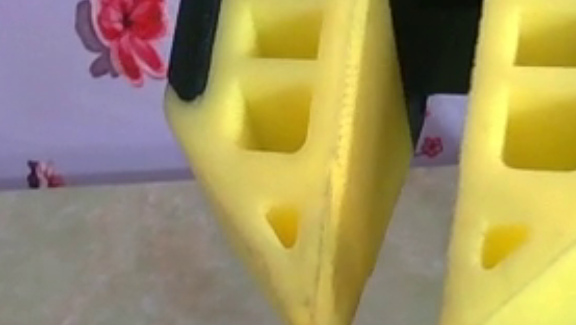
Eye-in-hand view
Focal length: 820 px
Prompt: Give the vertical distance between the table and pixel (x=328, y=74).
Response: 0.272 metres

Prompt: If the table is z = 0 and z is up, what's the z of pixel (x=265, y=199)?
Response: 0.260 metres

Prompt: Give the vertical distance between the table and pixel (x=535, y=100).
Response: 0.270 metres

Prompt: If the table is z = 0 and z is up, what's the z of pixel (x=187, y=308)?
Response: 0.000 metres

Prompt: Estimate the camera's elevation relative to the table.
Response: 0.307 metres

